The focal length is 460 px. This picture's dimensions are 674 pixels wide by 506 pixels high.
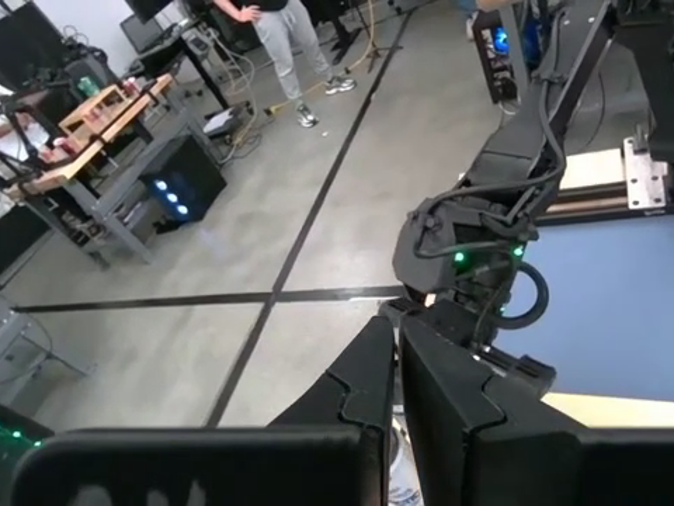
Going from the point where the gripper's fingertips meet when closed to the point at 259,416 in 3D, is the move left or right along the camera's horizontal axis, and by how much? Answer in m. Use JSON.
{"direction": "left", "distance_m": 0.344}

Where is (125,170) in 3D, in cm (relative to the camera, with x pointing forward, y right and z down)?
(339.1, -155.6, -60.6)

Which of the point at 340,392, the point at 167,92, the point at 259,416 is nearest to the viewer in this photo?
the point at 340,392

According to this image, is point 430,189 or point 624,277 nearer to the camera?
point 624,277

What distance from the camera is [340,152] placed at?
3477 millimetres

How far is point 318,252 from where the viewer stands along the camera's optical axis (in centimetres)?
264.5

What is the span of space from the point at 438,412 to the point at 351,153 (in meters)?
3.37

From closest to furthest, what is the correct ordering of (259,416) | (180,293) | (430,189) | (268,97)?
(259,416) → (430,189) → (180,293) → (268,97)

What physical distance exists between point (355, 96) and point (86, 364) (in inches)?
119.49

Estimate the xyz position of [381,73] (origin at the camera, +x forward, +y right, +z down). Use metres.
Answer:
(4.260, 0.415, -1.678)

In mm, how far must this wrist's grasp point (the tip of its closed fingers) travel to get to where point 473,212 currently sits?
319

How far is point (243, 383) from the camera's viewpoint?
6.970ft

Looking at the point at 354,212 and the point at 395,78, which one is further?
the point at 395,78

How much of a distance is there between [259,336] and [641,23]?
6.888 ft

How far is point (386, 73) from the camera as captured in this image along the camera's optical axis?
4225 millimetres

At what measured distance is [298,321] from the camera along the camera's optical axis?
2285 millimetres

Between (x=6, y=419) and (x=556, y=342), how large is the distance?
266.6cm

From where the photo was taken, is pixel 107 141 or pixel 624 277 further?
pixel 107 141

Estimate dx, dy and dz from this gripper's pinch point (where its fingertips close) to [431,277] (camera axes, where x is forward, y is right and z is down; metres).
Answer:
(0.281, 0.068, 0.001)

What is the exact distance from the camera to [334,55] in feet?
16.13

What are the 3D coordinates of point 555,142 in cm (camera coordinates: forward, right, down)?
(42.0, 20.5, -10.4)

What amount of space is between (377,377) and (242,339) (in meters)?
2.39

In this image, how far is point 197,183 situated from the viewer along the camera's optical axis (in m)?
3.64

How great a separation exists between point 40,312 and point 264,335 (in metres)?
2.64

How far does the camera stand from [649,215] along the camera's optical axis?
72.8 centimetres

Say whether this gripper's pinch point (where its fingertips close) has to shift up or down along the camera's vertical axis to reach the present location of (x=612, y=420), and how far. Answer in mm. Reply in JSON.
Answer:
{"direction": "down", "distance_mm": 171}

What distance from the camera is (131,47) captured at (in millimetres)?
4557
